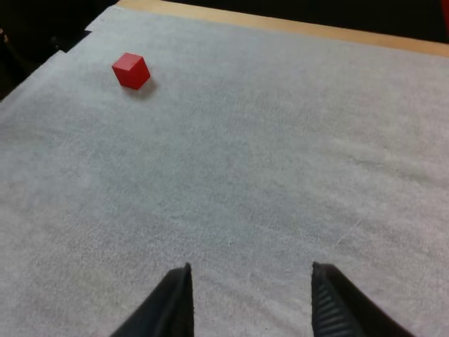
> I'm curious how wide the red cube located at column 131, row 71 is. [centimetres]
5.2
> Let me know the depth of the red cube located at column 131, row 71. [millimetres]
683
